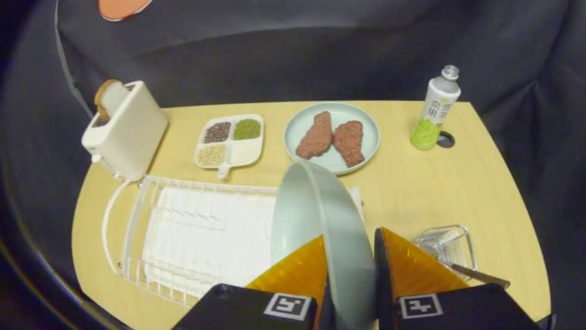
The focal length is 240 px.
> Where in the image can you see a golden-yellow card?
No golden-yellow card visible
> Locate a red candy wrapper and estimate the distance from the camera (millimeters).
Not in this picture
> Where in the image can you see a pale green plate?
(343,223)
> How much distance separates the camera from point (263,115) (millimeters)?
610
